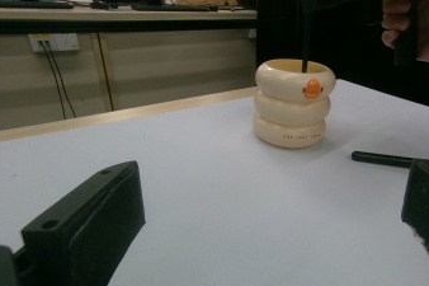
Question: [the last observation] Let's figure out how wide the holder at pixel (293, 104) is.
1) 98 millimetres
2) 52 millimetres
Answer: 1

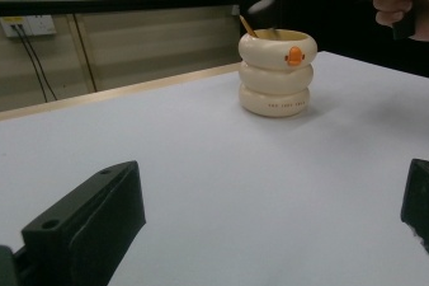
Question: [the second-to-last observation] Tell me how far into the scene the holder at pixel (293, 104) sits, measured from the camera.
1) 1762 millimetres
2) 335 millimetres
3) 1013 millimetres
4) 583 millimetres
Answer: 2

